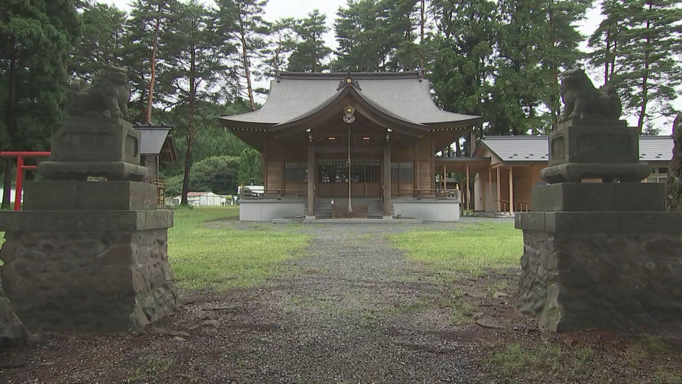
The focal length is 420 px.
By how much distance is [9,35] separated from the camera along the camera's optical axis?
1501cm

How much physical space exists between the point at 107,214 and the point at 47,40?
53.3ft

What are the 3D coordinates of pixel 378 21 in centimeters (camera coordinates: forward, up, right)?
(3038, 1233, 274)

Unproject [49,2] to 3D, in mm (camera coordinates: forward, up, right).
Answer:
(15984, 7222, -11106)

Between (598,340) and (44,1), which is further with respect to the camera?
(44,1)

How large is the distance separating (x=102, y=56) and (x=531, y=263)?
25.5 m

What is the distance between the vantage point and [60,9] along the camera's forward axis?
16219 mm

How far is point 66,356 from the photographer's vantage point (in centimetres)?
251

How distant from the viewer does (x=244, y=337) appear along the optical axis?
287 cm

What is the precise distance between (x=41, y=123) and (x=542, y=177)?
18.3m

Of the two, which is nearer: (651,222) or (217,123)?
(651,222)

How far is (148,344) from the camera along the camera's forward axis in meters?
2.72

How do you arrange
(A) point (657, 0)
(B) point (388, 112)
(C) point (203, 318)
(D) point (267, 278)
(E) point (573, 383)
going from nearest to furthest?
1. (E) point (573, 383)
2. (C) point (203, 318)
3. (D) point (267, 278)
4. (B) point (388, 112)
5. (A) point (657, 0)

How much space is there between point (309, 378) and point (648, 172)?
9.24 feet

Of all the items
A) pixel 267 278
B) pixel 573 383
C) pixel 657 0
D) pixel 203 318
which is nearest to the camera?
pixel 573 383

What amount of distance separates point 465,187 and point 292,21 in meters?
17.5

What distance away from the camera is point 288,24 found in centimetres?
3039

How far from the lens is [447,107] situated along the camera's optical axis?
2508 cm

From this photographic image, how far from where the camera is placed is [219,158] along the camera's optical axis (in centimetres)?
4484

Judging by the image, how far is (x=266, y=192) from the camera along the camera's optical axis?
16.7m

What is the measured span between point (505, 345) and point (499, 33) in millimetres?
24693

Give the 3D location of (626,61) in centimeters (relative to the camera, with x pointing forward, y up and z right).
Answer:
(2242, 696, 1528)

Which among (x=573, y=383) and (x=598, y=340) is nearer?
(x=573, y=383)
